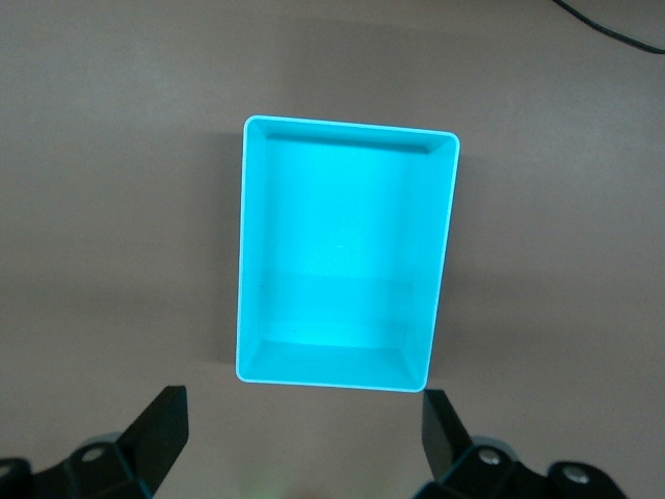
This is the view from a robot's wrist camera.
What's the distance to the bin at (347, 252) from the camera position?
Answer: ~57.1 centimetres.
Tell me the distance from the viewpoint to pixel (589, 325).
Answer: ~59.9 centimetres.
Estimate depth: pixel (137, 189).
Answer: ~55.2 centimetres.
Does pixel (232, 50) sit beyond the 87 centimetres mark from the camera? (Y/N)
Answer: N.
Estimate how far pixel (620, 281) lies from the bin at (347, 252) in the physical scene.
Answer: ~40.6 centimetres.
